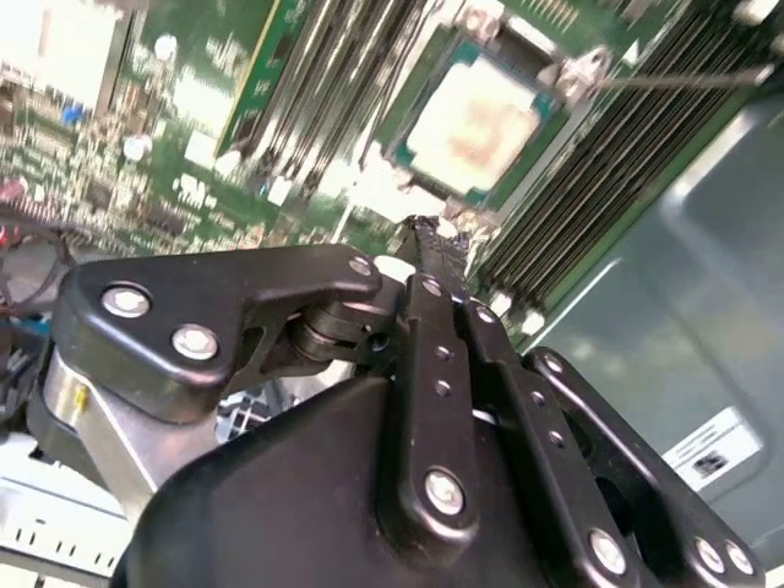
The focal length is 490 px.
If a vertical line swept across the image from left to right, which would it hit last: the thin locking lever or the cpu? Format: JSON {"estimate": "the thin locking lever"}
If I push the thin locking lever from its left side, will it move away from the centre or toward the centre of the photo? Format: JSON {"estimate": "away from the centre"}
